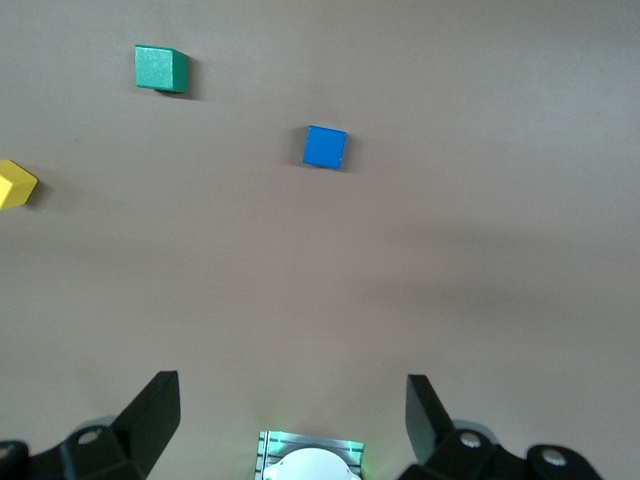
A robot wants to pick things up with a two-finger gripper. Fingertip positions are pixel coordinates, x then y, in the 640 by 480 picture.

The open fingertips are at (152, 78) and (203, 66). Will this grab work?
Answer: No

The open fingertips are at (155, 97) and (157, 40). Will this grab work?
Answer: Yes

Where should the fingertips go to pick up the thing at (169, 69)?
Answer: [[142, 95], [175, 39]]

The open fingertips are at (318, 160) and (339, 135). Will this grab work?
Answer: No

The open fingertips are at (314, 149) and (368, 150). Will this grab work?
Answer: No

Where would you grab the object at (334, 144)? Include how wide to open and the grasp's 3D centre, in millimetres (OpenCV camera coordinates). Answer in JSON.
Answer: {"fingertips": [[299, 141], [349, 151]], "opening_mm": 71, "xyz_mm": [3, -133, 542]}

